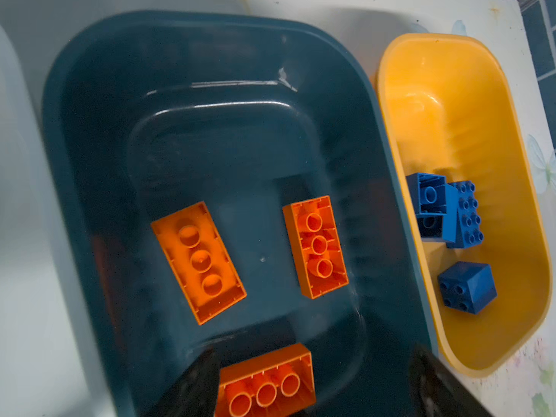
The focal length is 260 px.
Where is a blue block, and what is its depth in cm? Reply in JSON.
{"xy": [466, 280], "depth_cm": 23.6}
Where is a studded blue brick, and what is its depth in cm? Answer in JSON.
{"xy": [469, 236], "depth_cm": 25.3}
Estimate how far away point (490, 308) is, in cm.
25.1
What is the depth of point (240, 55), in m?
0.15
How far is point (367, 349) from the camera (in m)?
0.21
